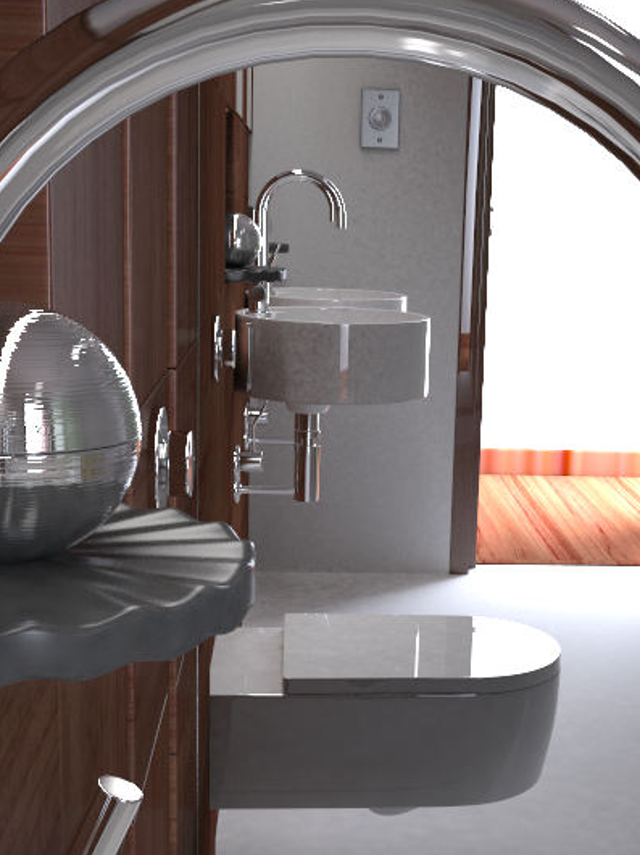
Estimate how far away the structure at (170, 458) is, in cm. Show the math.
Opposite edges: (164, 407), (168, 507)
Actual size ≈ 8.6 cm
Apparent size = √((168 − 164)² + (507 − 407)²) = 100 px
Focal length ≈ 1430 px
Depth = focal length × actual size ÷ apparent size = 1430 × 8.6 ÷ 100 = 123.0 cm
